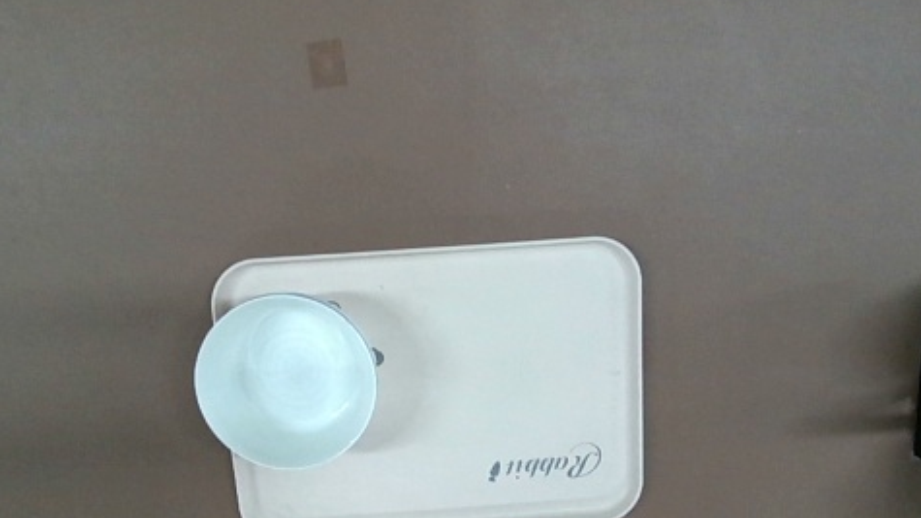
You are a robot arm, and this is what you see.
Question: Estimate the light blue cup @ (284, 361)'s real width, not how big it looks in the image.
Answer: 11.8 cm wide.

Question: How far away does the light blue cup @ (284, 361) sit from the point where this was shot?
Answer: The light blue cup @ (284, 361) sits about 53.0 cm away.

